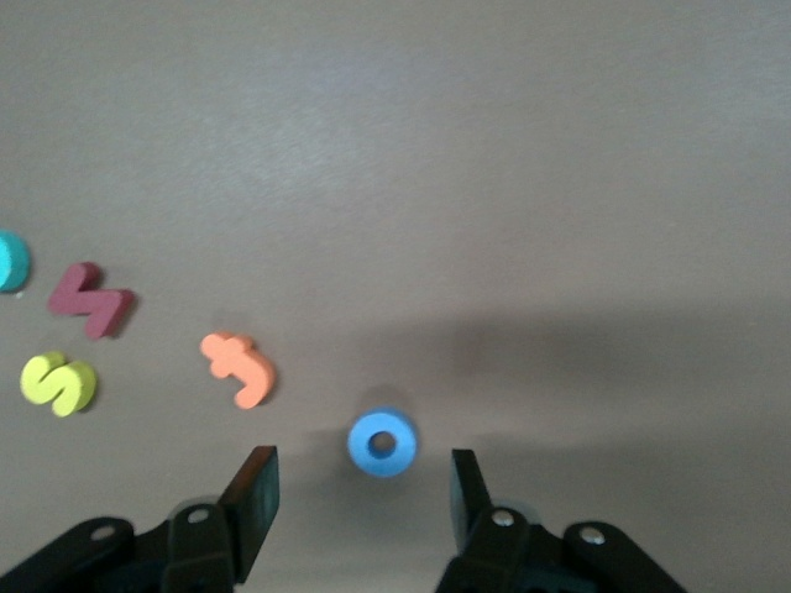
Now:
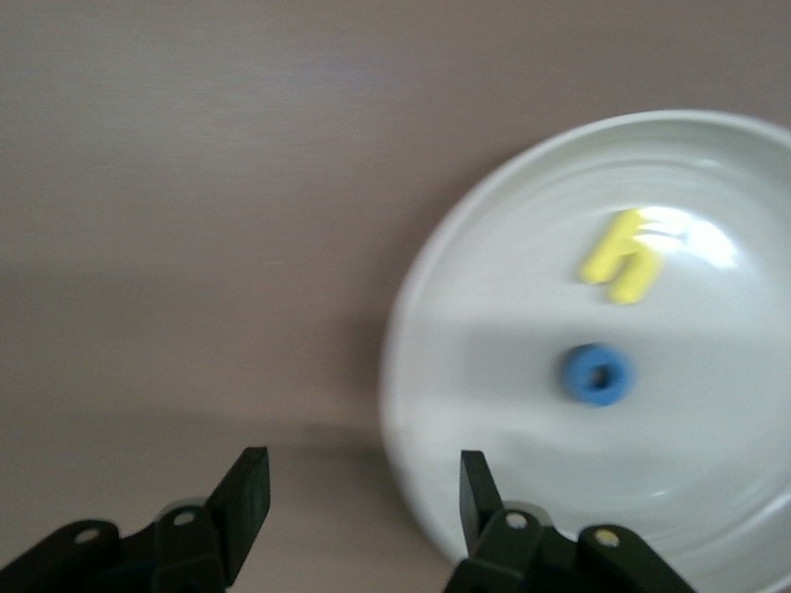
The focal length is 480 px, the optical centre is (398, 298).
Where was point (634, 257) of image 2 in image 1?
out of view
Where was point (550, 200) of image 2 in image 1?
out of view
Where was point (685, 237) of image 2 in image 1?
out of view
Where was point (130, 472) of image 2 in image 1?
[702, 349]
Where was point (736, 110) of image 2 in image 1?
out of view
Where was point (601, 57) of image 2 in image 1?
out of view
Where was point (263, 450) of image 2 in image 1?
on the gripper
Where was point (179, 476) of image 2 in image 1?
[766, 339]
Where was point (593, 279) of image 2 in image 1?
out of view
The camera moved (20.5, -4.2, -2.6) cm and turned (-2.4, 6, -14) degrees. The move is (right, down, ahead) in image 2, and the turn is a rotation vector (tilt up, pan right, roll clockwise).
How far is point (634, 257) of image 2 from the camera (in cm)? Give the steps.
Match in image 1: out of view, so can't triangulate
Depth: about 18.6 cm
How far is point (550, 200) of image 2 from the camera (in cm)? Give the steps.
Match in image 1: out of view, so can't triangulate
Depth: about 18.4 cm
